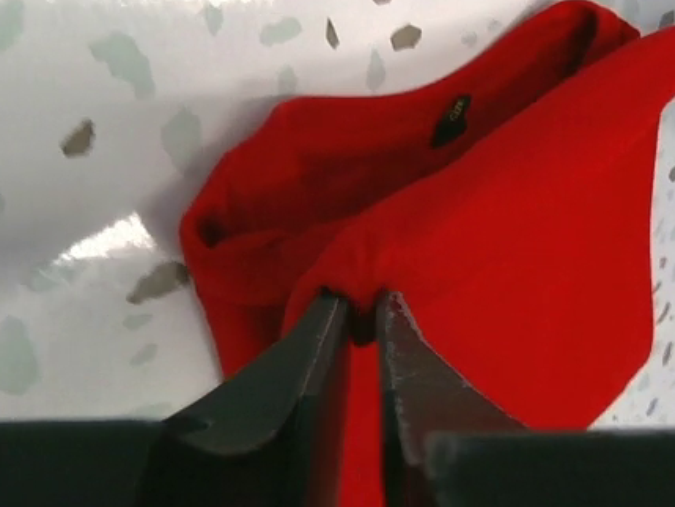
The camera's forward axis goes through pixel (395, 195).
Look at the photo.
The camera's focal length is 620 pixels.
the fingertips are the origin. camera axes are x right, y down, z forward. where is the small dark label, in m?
(0.029, -0.050, 0.080)
